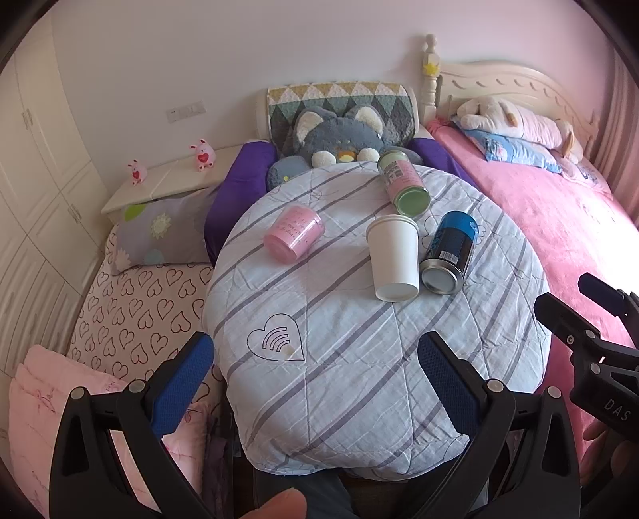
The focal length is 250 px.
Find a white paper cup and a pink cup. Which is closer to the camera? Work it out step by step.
White paper cup: at (391, 236), depth ≈ 28.4 cm
Pink cup: at (298, 226), depth ≈ 32.0 cm
Comparison: 28.4 < 32.0
Closer: white paper cup
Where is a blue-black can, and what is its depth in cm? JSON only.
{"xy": [449, 253], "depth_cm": 26.1}
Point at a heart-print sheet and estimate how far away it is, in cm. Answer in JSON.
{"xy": [138, 316], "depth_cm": 79.8}
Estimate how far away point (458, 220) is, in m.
0.292
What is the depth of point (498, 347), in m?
0.229
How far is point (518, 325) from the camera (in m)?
0.238
